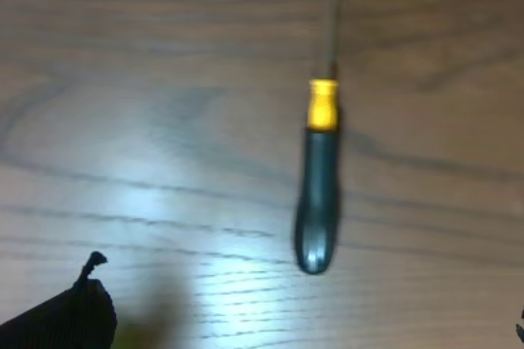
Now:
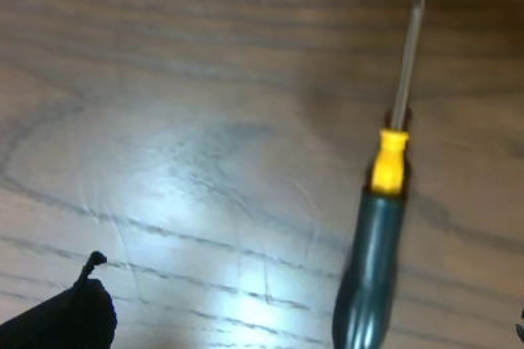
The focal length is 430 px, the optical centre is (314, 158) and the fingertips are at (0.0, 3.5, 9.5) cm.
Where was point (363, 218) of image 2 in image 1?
[307, 155]
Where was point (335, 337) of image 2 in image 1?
[297, 255]
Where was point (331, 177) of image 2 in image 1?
[279, 125]
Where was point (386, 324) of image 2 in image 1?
[334, 238]
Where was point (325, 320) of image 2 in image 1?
[287, 243]
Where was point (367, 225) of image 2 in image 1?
[311, 159]
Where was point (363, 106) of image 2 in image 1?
[298, 63]
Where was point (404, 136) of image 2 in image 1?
[332, 83]
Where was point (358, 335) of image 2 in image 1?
[312, 247]
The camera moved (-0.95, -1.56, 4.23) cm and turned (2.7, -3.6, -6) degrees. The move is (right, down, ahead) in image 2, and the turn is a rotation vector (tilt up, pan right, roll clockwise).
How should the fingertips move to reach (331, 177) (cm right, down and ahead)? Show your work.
In image 1: (279, 125)
Lens distortion: small
With the camera's turn undone = (279, 125) rotated by (-2.7, 3.6, 6) degrees = (309, 143)
Shift in y = 143 − 177 = -34 px
Pixels from centre = 143 − 158 = -15 px
Depth = (focal length × move down − pixels from centre × move ahead) / shift = (430 × (-1.56) − (-15) × 4.23) / (-34) = (-670.8 − (-63.45)) / (-34) = -607.35 / (-34) = 17.9 cm
Right of the camera = (x − centre x) × depth / focal length = (331 − 314) × 17.9 / 430 = 0.7 cm
Down from the camera = (y − centre y) × depth / focal length = (177 − 158) × 17.9 / 430 = 0.8 cm
Offset = (right, down, depth) − fingertips = (0.7, 0.8, 17.9) − (0.0, 3.5, 9.5) = (0.7, -2.7, 8.4) cm
Between the fingers? no
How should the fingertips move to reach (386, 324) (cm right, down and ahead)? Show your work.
In image 1: (334, 238)
Lens distortion: small
With the camera's turn undone = (334, 238) rotated by (-2.7, 3.6, 6) degrees = (352, 263)
Shift in y = 263 − 324 = -61 px
Pixels from centre = 263 − 158 = 105 px
Depth = (focal length × move down − pixels from centre × move ahead) / shift = (430 × (-1.56) − 105 × 4.23) / (-61) = (-670.8 − 444.15) / (-61) = -1114.95 / (-61) = 18.3 cm
Right of the camera = (x − centre x) × depth / focal length = (386 − 314) × 18.3 / 430 = 3.1 cm
Down from the camera = (y − centre y) × depth / focal length = (324 − 158) × 18.3 / 430 = 7.1 cm
Offset = (right, down, depth) − fingertips = (3.1, 7.1, 18.3) − (0.0, 3.5, 9.5) = (3.1, 3.6, 8.8) cm
Between the fingers? no
